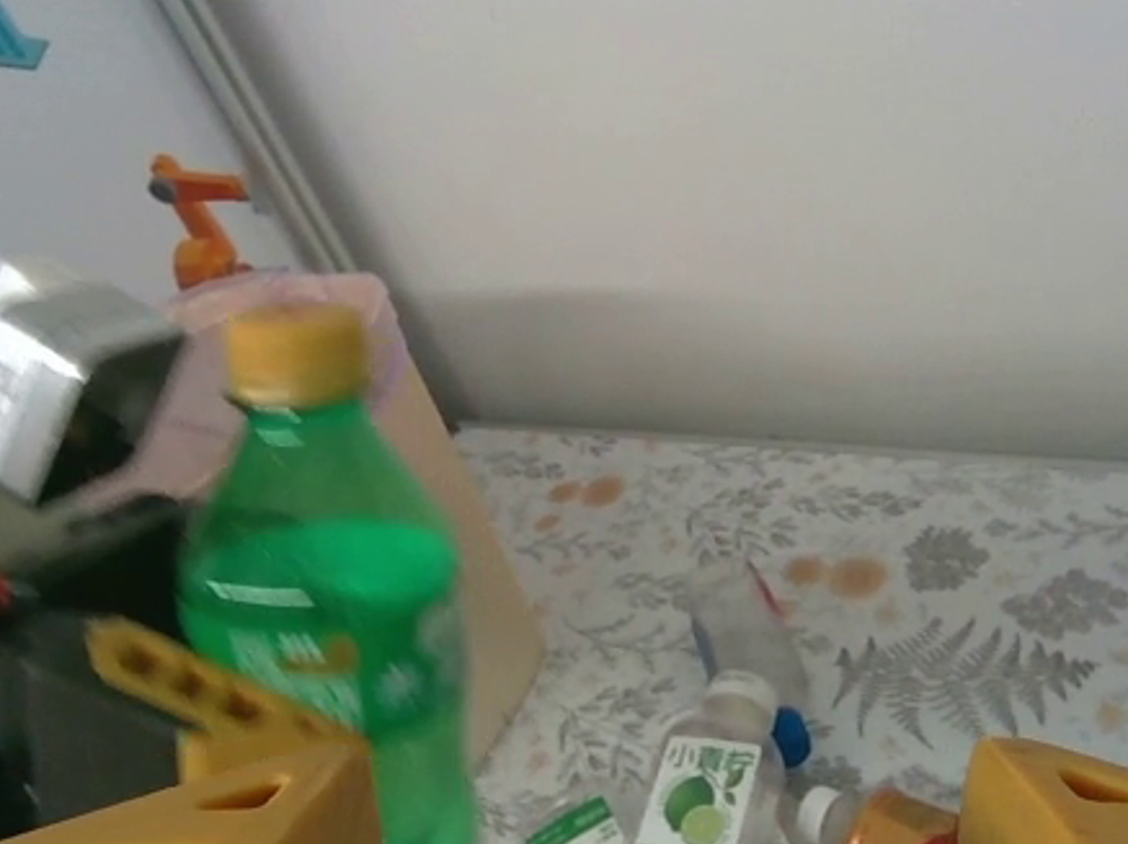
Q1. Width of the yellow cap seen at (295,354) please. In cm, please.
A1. 2.8

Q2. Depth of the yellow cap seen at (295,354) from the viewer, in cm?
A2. 21.2

